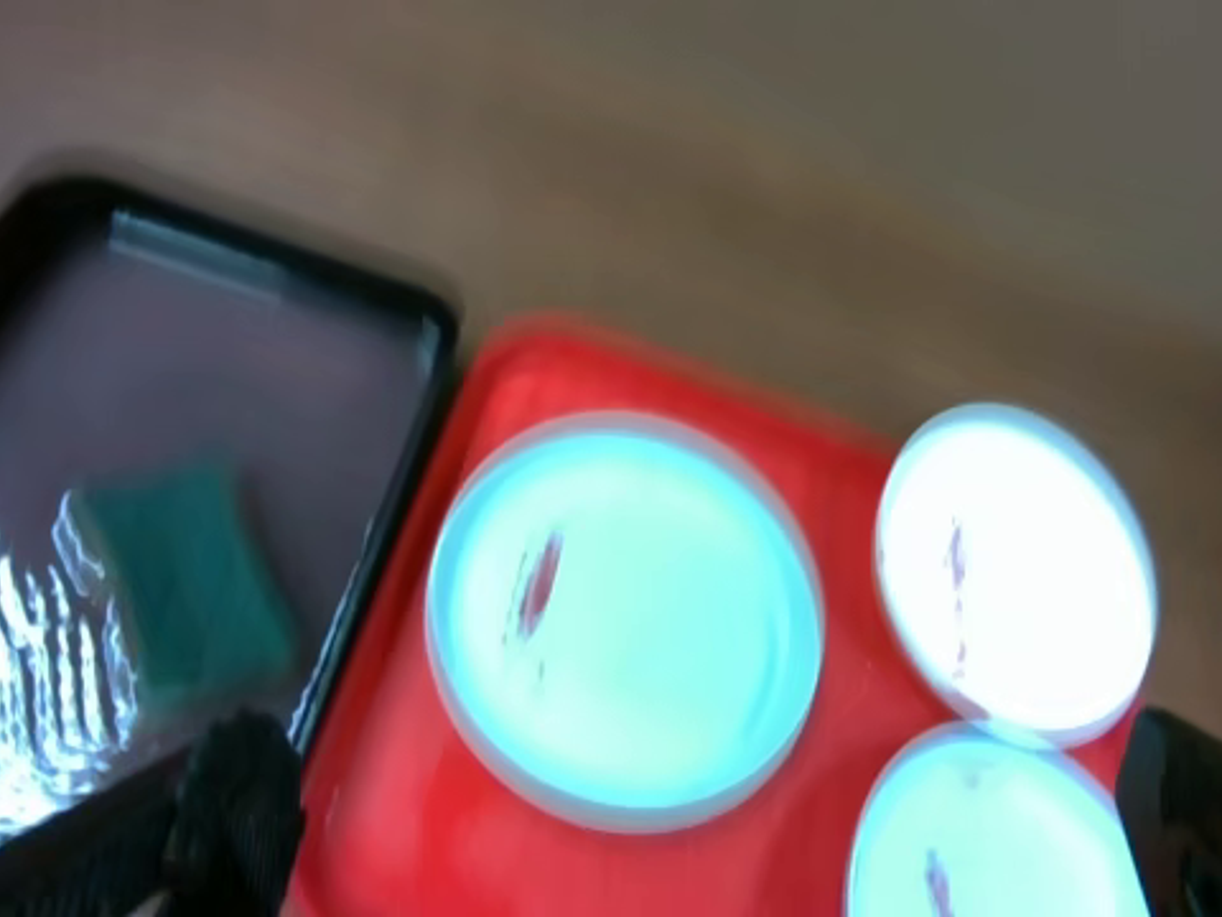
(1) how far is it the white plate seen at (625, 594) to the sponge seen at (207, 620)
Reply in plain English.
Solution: Straight line: 0.169 meters.
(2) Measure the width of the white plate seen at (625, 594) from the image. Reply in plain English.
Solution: It's about 0.186 meters across.
